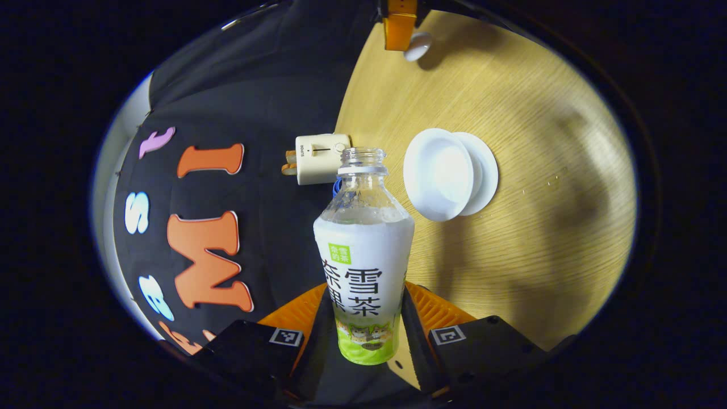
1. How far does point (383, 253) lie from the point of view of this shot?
86 mm
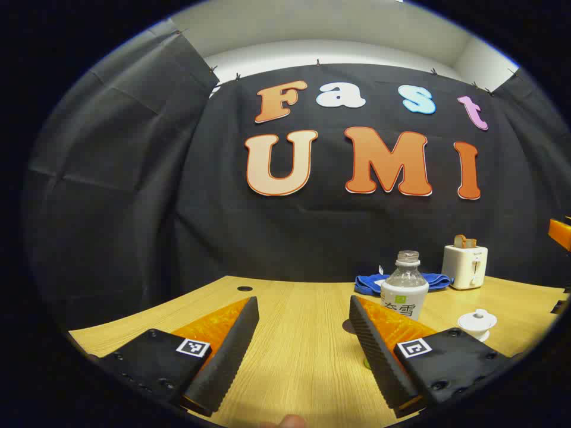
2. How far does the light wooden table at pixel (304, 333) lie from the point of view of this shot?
336 mm
